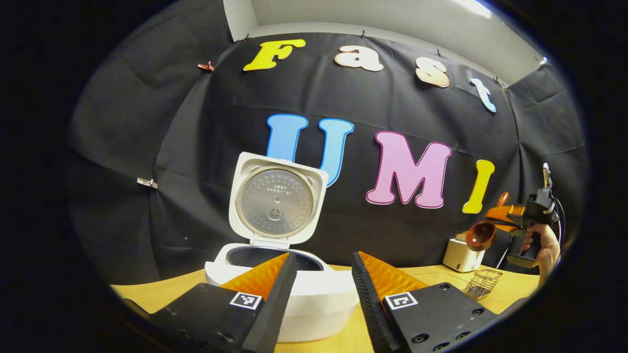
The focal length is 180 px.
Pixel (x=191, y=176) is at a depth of 64.4 cm.
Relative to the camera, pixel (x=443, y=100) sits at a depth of 58.2 cm.
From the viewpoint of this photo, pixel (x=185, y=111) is 62.5 cm away.
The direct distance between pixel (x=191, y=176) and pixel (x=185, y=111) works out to 35.9 cm.
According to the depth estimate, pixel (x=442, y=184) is 57.3 cm from the camera.
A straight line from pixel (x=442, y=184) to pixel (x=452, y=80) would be 66.8 cm long.
